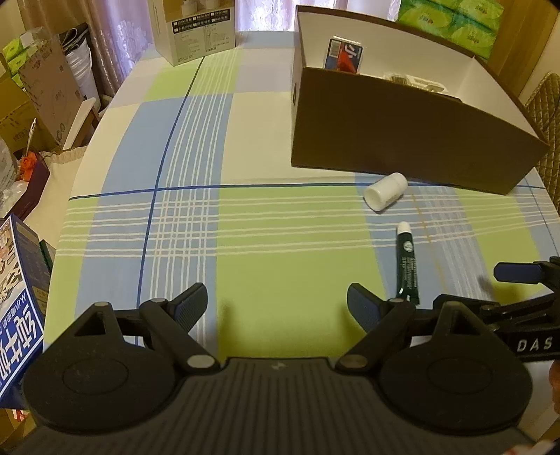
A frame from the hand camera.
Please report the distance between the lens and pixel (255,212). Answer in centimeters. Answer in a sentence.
The camera is separated from pixel (255,212) by 25.2cm.

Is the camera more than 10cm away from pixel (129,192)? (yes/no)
yes

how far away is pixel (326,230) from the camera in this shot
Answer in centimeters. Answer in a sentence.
Seen from the camera, pixel (326,230) lies at a depth of 24.6cm.

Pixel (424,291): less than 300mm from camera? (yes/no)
yes

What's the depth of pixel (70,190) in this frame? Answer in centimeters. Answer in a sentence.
The depth of pixel (70,190) is 57.8cm.

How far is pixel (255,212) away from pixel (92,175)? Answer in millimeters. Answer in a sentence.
distance from pixel (255,212) to pixel (92,175) is roughly 218mm

